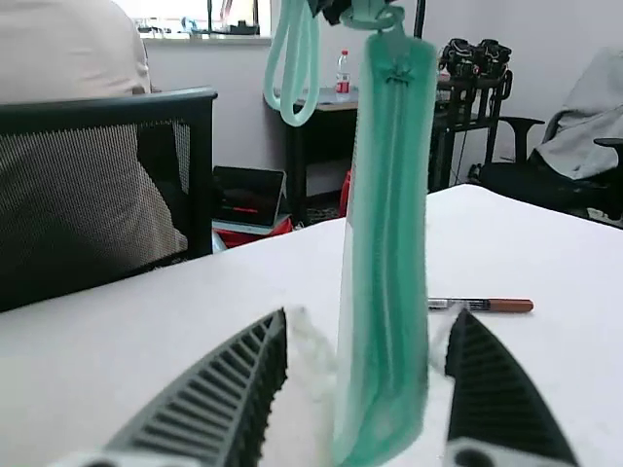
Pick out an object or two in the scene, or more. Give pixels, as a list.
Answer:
- black mesh chair [107, 185]

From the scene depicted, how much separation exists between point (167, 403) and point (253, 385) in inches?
0.72

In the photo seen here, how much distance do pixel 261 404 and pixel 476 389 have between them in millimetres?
47

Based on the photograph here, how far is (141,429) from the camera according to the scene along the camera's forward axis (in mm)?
86

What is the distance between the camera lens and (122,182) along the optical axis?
2.033ft

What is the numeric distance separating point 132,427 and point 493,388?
0.243 ft

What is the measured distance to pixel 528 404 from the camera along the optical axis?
90 mm

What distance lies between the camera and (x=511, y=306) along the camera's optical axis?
459 mm

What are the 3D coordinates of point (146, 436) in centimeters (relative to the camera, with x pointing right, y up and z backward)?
(-3.0, -4.0, -8.5)

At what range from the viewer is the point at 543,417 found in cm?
8.7

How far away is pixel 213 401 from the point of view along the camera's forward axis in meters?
0.09

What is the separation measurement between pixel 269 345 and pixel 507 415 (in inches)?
2.20

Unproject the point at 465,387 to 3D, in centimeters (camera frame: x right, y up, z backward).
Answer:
(3.5, -3.4, -9.5)

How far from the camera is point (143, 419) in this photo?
0.290ft

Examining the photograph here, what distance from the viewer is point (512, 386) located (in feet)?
0.31
